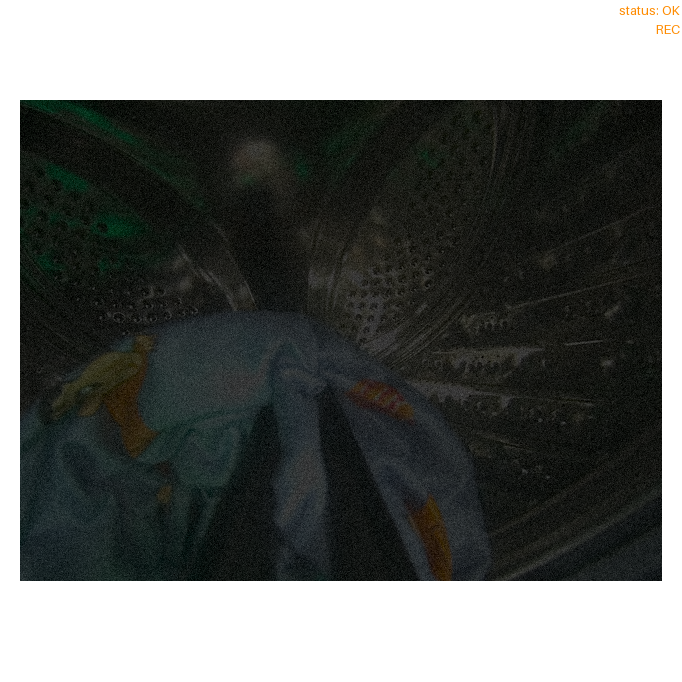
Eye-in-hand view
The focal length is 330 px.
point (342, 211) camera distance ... 31.1 cm.
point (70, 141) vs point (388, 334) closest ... Point (70, 141).
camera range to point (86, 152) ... 23.9 cm.
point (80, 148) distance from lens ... 23.6 cm.
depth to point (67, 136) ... 23.0 cm.
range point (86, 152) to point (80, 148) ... 0.4 cm.
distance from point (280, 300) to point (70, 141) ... 20.6 cm.
